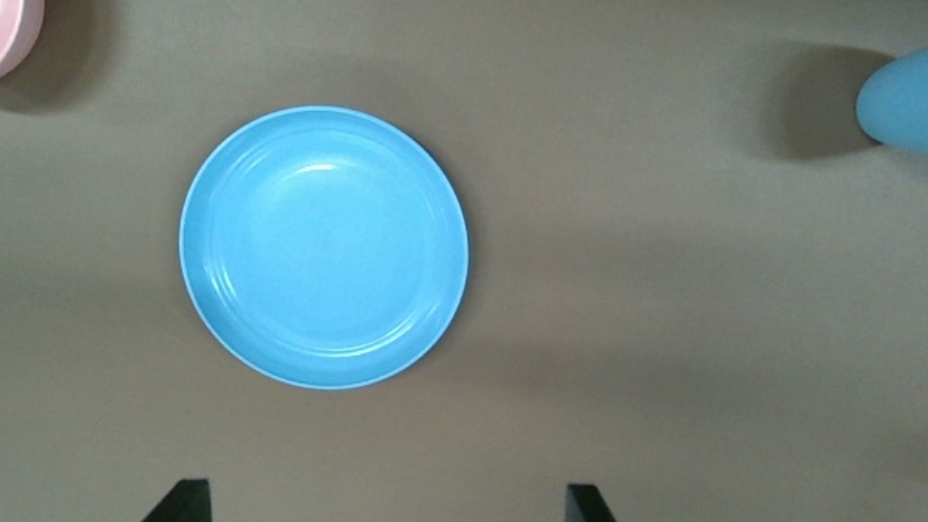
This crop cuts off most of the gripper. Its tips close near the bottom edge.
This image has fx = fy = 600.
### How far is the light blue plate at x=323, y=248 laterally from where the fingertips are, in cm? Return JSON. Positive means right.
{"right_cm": -6.6}

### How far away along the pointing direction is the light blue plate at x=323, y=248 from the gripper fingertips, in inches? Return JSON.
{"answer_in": 10.9}

